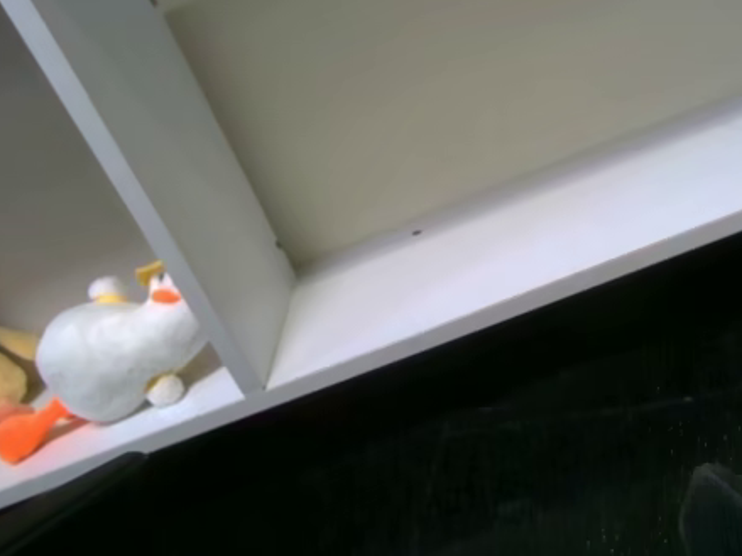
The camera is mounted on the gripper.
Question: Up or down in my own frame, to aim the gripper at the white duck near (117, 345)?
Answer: down

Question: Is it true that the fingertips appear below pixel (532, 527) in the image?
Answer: no

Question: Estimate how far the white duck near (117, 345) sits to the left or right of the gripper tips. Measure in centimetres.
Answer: 19.1 cm left

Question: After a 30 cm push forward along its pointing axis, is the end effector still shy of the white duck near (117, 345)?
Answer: no

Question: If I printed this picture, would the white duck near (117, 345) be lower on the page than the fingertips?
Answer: no

